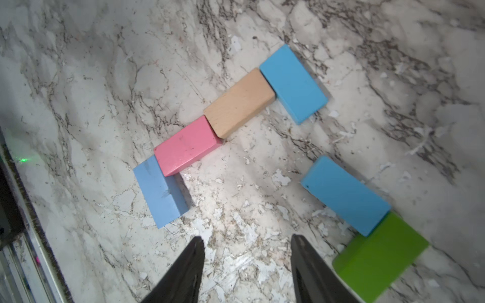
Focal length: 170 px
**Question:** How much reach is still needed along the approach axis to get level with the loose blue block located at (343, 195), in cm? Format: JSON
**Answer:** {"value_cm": 4.0}

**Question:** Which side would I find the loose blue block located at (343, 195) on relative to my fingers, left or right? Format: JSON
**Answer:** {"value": "right"}

